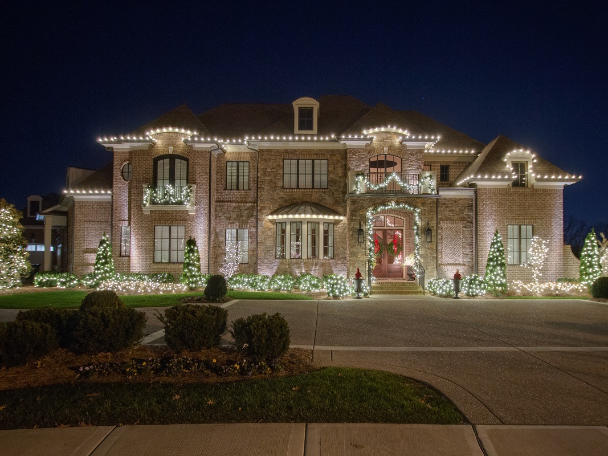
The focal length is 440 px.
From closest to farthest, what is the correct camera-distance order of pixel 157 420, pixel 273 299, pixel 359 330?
pixel 157 420, pixel 359 330, pixel 273 299

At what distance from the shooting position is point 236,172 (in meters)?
21.8

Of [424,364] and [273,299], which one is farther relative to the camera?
[273,299]

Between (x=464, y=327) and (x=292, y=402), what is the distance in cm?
677

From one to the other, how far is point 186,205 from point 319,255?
6563 mm

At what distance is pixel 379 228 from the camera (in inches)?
840

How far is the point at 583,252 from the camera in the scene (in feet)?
61.3

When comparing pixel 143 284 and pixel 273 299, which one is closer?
pixel 273 299

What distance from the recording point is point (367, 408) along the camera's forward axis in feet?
16.2

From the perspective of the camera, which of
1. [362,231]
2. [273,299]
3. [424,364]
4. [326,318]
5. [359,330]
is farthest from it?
[362,231]

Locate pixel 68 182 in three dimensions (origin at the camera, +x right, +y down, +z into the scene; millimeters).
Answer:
(-12912, -2490, 24567)

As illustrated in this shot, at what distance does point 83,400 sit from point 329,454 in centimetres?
303

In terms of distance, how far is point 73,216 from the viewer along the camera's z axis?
2285cm

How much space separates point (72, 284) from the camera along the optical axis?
20584mm

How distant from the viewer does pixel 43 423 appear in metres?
4.60

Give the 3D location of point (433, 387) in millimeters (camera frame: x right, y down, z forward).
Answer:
(1674, 2068, 5732)

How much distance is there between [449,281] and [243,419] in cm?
1427

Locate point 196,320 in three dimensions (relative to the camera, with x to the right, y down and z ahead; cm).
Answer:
(-175, 151, 727)

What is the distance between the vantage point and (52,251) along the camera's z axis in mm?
31413

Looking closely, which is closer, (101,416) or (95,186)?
(101,416)

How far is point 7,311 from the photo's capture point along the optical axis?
520 inches

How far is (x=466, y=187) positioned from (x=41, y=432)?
19.6m

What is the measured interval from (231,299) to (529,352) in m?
10.4
